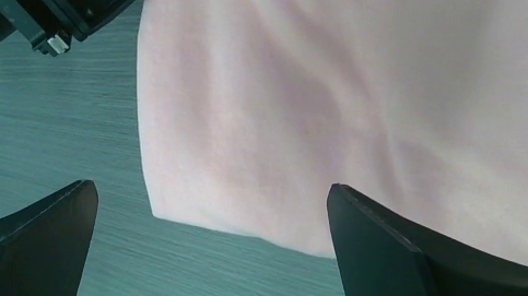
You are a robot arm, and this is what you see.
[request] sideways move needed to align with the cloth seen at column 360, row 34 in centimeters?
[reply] Roughly 7.6 centimeters right.
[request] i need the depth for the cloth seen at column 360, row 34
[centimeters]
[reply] 21.8 centimeters, roughly.
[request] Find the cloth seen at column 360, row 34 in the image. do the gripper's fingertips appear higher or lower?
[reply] The gripper's fingertips are lower in the image.
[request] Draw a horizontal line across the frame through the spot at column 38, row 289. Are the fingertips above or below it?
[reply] The fingertips appear above the spot at column 38, row 289 in the frame.
